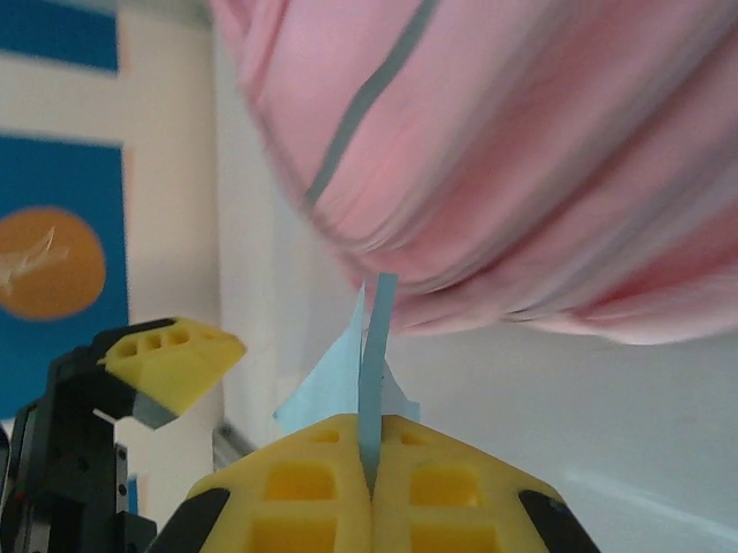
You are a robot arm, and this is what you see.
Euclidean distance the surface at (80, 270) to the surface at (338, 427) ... 74 centimetres
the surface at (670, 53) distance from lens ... 13 centimetres
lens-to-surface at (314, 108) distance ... 23 centimetres
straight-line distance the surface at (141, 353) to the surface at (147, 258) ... 58 centimetres
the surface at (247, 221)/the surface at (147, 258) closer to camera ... the surface at (247, 221)
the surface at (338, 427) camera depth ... 8 centimetres
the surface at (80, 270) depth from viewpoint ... 68 centimetres
